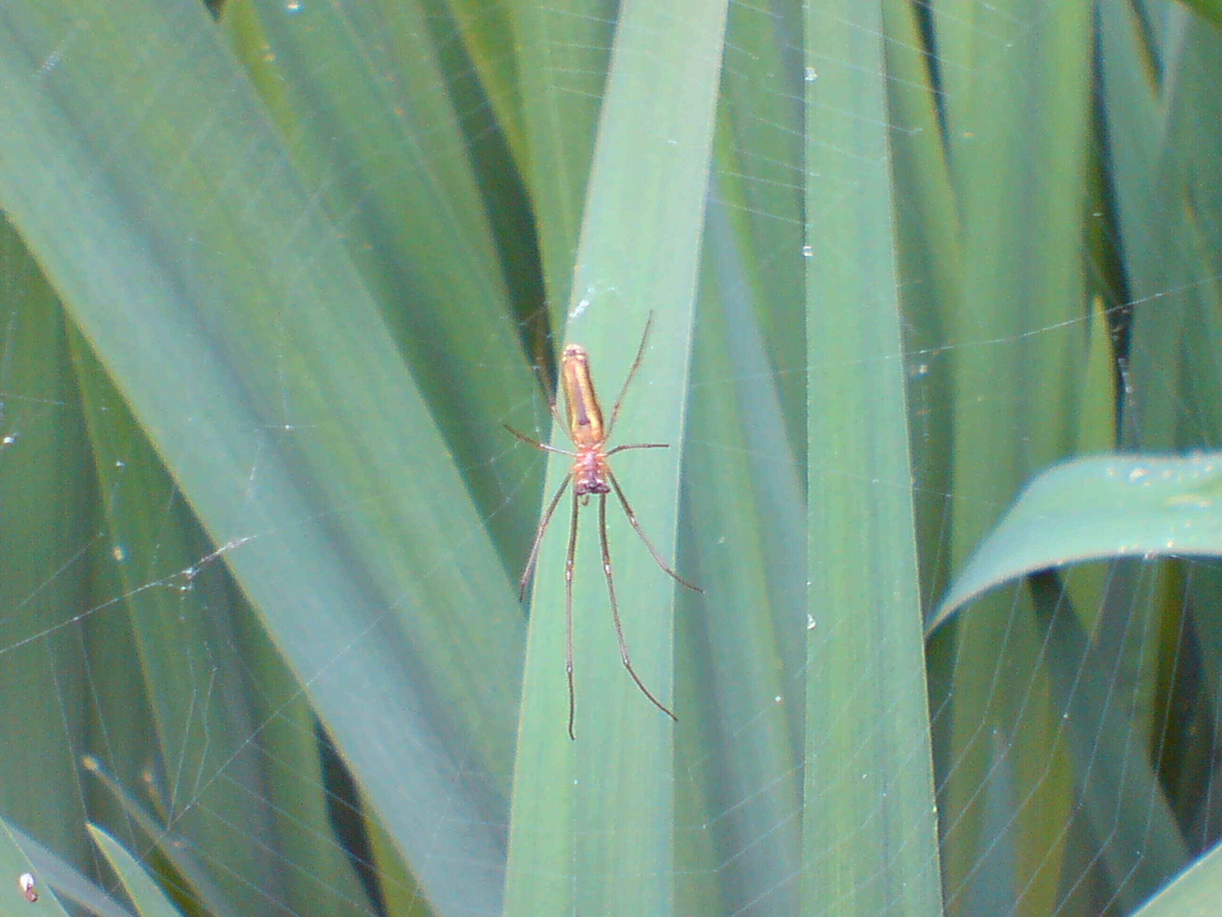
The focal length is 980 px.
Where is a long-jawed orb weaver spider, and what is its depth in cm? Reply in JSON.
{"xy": [583, 486], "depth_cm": 8.4}
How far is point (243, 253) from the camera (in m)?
0.062
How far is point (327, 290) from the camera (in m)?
0.062
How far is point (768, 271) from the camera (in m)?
0.076
